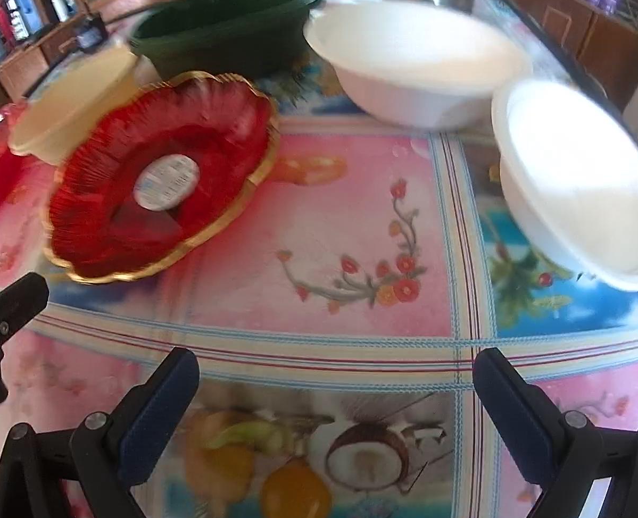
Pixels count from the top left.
| closer one (the spot at (296, 108), the spot at (334, 467)) | The spot at (334, 467). |
| the spot at (346, 287) distance from the spot at (296, 108) | 14 centimeters. |
| depth to the spot at (361, 214) | 17 centimeters. |
| depth at the spot at (350, 15) | 20 centimeters. |
| distance from the spot at (259, 38) to the spot at (334, 467) | 25 centimeters. |
| foreground pick, the spot at (197, 498) vs the spot at (259, 38) | The spot at (197, 498). |
| lens-to-spot at (346, 287) distance | 15 centimeters. |
| Euclidean the spot at (350, 15)–the spot at (361, 214) | 16 centimeters. |
